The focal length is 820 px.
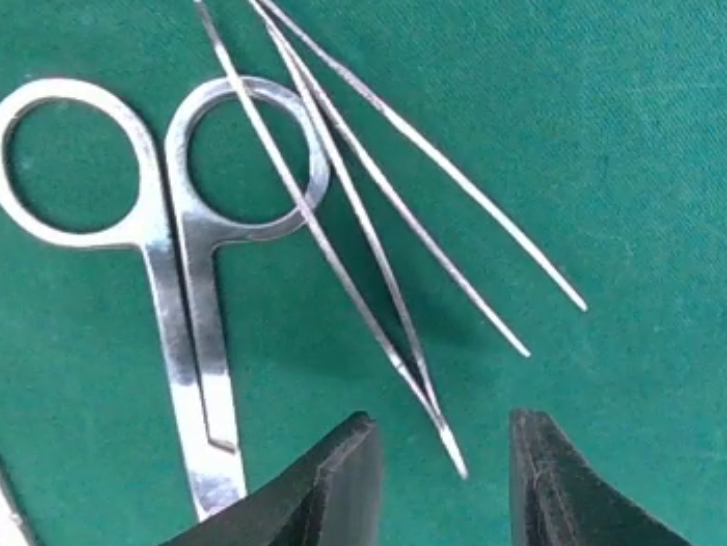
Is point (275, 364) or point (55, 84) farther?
point (275, 364)

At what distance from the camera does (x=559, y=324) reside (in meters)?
0.158

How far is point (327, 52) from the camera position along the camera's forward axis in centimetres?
13.7

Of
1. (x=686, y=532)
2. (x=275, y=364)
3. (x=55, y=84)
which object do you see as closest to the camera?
(x=55, y=84)

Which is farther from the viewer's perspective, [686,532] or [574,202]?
[686,532]

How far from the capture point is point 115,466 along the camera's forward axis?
166mm

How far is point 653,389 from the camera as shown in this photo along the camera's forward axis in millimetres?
164

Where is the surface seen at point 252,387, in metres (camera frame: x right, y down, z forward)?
(-0.021, 0.022, 0.160)

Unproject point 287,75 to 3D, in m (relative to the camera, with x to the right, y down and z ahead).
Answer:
(-0.012, -0.032, 0.138)

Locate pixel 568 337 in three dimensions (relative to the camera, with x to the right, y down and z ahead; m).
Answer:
(0.041, 0.013, 0.159)

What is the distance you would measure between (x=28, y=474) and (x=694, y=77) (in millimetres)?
146

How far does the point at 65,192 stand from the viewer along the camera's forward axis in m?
0.144

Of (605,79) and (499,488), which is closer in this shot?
(605,79)

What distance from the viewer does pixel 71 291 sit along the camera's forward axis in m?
0.151

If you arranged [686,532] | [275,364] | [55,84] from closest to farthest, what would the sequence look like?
[55,84], [275,364], [686,532]

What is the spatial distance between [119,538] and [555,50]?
12.9 centimetres

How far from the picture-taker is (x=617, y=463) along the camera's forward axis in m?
0.171

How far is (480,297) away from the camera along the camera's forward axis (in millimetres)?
155

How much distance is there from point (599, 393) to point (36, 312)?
10.8 cm

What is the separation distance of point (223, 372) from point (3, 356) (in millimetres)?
38

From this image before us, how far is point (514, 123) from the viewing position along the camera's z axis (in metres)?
0.142

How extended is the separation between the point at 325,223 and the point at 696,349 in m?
0.080

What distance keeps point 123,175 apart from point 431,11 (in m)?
0.058
